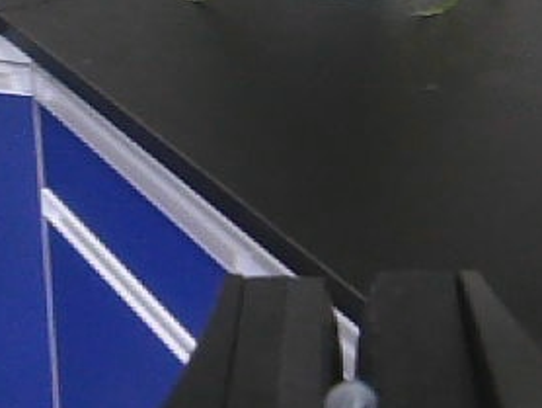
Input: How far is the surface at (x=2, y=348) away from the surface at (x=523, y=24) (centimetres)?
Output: 71.4cm
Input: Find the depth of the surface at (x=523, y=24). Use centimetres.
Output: 98.9cm
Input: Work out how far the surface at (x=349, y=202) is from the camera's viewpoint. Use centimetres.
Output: 68.6cm
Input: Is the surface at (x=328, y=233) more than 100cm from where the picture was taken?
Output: no
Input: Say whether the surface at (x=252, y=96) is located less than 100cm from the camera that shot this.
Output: yes
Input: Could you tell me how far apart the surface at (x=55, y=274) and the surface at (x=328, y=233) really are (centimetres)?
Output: 54.3cm
